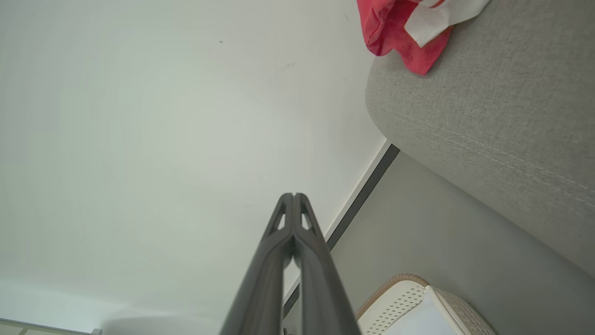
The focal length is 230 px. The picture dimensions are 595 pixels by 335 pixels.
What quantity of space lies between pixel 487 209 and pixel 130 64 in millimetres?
853

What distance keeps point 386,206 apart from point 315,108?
1.228 ft

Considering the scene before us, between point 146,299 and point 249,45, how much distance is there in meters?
1.002

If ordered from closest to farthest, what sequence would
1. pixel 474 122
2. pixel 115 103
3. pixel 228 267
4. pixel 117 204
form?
pixel 474 122 < pixel 115 103 < pixel 117 204 < pixel 228 267

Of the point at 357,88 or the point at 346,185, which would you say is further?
the point at 346,185

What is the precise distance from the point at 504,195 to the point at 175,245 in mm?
873

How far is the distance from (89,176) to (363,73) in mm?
815

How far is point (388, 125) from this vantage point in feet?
1.114

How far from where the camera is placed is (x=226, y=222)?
77.2 centimetres

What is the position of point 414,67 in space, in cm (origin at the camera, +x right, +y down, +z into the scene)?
(12.6, -12.6, 24.0)

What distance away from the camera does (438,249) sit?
524 millimetres

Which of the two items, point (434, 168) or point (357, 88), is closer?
point (434, 168)

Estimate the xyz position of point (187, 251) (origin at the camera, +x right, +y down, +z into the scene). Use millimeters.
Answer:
(-392, 238, 808)

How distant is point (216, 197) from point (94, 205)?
36.7 cm

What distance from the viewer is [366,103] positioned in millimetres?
393

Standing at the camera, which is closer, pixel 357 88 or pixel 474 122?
pixel 474 122

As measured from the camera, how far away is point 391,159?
74.6 centimetres

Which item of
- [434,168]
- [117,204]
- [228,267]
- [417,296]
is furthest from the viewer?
[228,267]

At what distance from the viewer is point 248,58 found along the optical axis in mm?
550

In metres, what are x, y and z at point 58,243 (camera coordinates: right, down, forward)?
(-0.785, 0.192, 0.709)

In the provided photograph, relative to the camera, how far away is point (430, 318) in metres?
0.436

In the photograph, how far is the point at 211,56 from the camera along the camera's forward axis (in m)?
0.536

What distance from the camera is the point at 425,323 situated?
0.443m
